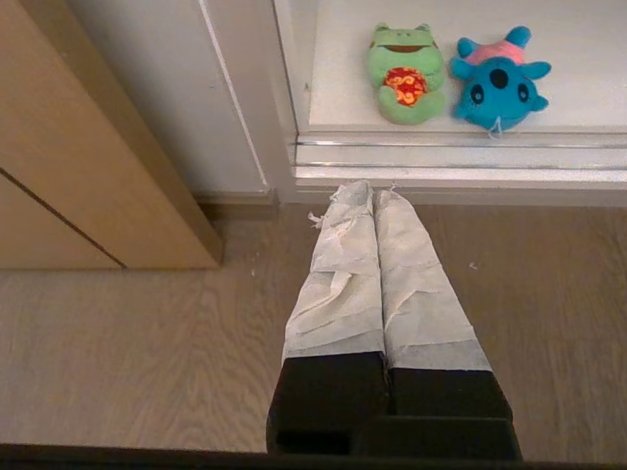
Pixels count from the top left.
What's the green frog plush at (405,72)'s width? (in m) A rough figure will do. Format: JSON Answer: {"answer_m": 0.13}
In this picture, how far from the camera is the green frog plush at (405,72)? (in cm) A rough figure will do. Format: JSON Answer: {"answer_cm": 75}
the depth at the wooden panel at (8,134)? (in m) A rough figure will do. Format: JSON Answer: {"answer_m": 0.42}
